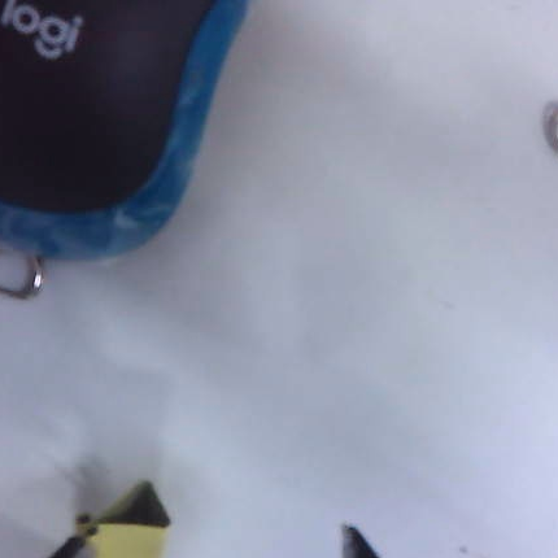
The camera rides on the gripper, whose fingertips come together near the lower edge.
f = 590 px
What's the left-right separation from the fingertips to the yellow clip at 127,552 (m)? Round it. I'd say 0.02 meters to the left.
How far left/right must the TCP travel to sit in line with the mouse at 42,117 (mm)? 27 millimeters to the left, approximately.
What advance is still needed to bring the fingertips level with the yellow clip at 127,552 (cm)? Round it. 1 centimeter in the pointing direction.
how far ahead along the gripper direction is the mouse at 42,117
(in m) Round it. Around 0.03 meters forward.
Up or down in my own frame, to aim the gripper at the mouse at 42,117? The gripper should go up.
